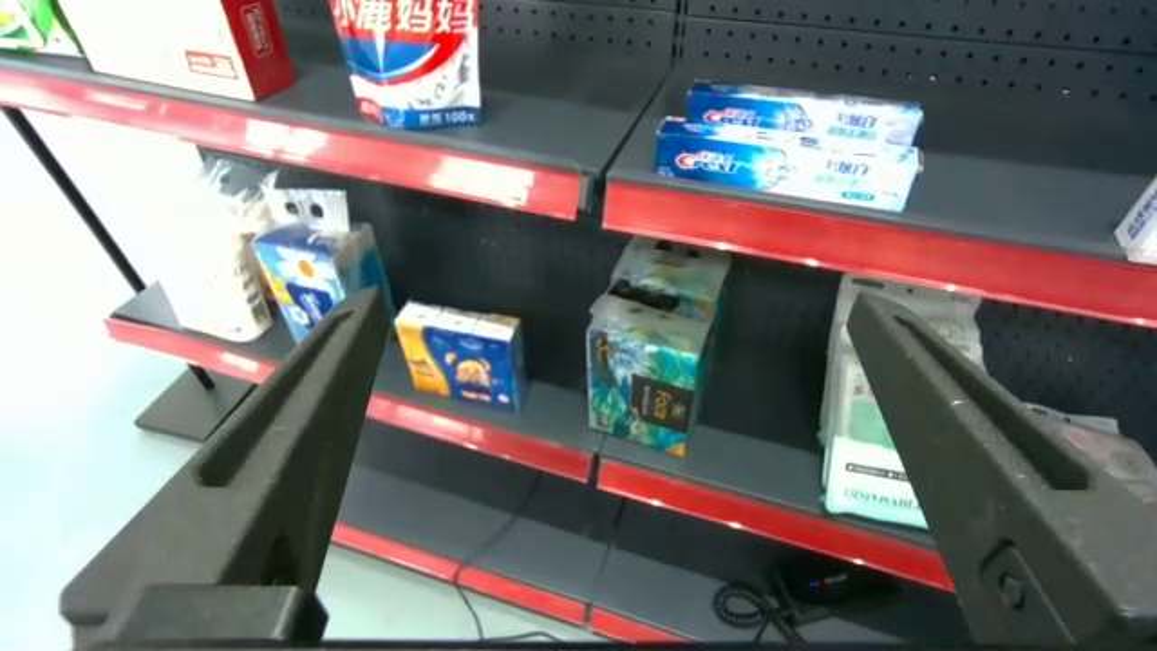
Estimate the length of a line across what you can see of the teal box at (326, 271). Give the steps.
True size ≈ 14.7 cm
Edge pixels: (274, 288), (379, 255)
Size in the image = √((379 − 274)² + (288 − 255)²) = 110 px
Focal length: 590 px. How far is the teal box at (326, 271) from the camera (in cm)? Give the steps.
Distance = focal length × true size ÷ size in the image = 590 × 14.7 ÷ 110 = 78.8 cm
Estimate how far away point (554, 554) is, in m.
1.014
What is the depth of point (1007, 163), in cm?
52.0
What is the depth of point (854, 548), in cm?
69.1
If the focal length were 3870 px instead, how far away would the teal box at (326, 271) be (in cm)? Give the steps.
Distance = focal length × true size ÷ size in the image = 3870 × 14.7 ÷ 110 = 517.2 cm
